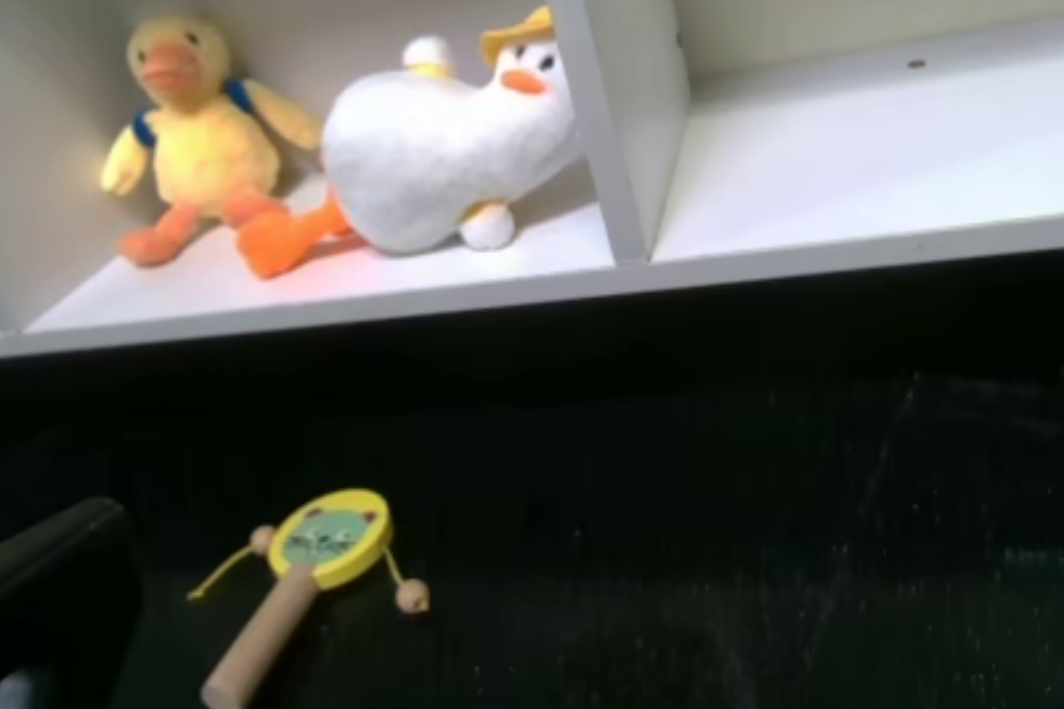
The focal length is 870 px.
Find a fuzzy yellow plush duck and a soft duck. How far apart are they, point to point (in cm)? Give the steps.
Fuzzy yellow plush duck: at (200, 131), depth ~ 45.4 cm
Soft duck: at (441, 147), depth ~ 34.2 cm
Difference in the image plane ~ 14.3 cm
Depth difference = 45.4 - 34.2 = 11.2 cm
Total distance = sqrt(difference in the image plane**2 + depth difference**2) = sqrt(14.3**2 + 11.2**2) = 18.2 cm
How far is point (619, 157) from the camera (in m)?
0.306
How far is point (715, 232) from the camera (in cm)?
32.7
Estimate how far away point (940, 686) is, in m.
0.245
